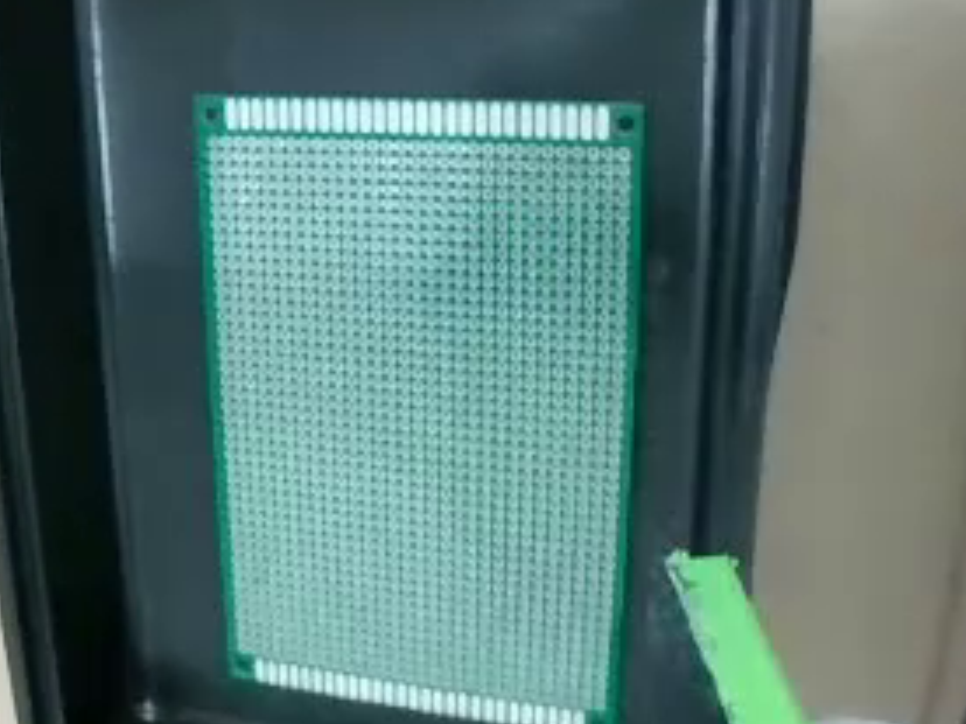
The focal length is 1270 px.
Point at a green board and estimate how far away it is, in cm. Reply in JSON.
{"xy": [418, 260], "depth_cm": 21.5}
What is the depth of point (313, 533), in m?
0.236
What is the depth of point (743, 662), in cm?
11.4
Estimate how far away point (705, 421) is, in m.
0.194
